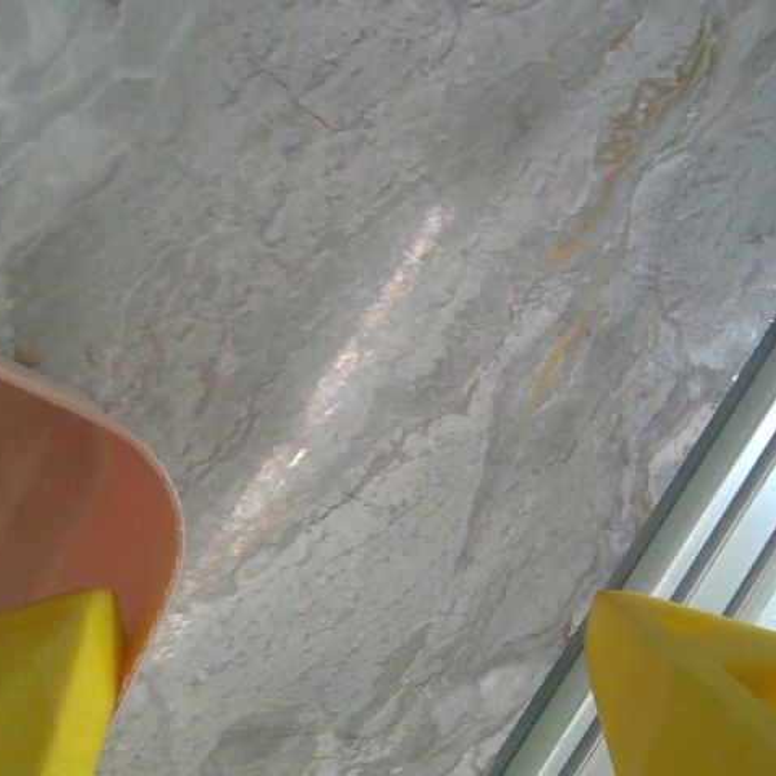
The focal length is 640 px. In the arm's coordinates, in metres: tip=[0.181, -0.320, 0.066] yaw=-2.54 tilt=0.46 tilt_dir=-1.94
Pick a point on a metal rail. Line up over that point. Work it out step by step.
Metal rail: pixel (775, 437)
Going straight down, the gripper lands at: (263, 502)
Offset right in the image: about 0.178 m
Offset up in the image: about -0.006 m (measured parallel to the ground, though from here the point appears above the landing spot)
Image right, in the arm's axes = (cos(yaw), sin(yaw)) = (cos(-2.54), sin(-2.54)) = (-0.824, -0.566)
Image up, in the arm's axes = (-sin(yaw), cos(yaw)) = (0.566, -0.824)
Move = offset right * image right + offset up * image up = 0.178 * (-0.824, -0.566) + (-0.006) * (0.566, -0.824) = (-0.150, -0.096) m
Goal = tip + move = (0.181, -0.320) + (-0.150, -0.096) = (0.031, -0.416) m
Distance to move = sqrt((-0.150)^2 + (-0.096)^2) = 0.178 m
Already lined up (within 0.02 m)? 0.178 >= 0.02, so no
